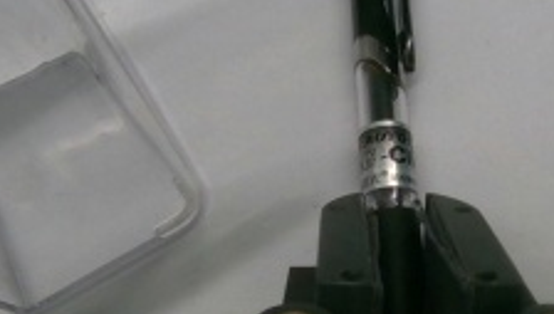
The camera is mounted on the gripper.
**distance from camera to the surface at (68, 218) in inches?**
Around 4.9 inches

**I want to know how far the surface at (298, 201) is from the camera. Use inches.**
Around 4.7 inches

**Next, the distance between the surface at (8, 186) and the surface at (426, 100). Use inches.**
Around 3.9 inches

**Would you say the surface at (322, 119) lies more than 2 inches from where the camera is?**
Yes

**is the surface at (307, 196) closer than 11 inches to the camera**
Yes

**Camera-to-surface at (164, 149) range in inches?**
Around 5.1 inches

